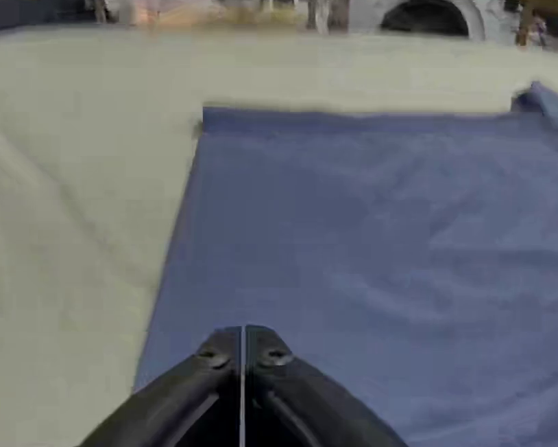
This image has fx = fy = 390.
Input: ok so point (404,360) and point (431,162), which one is further away from the camera in this shot
Tell me briefly.
Output: Point (431,162), I'd say.
Input: If I'm looking through this camera, how far away is point (362,351)? Answer in a sentence.
Output: Point (362,351) sits about 22.4 centimeters away.
Input: Between point (362,351) and point (200,35), how far is it? Answer in a sentence.
Output: It comes to 57.2 centimeters.
Input: Work out whether point (471,92) or point (200,35) is the more distant one. Tell me briefly.
Output: Point (200,35), by depth.
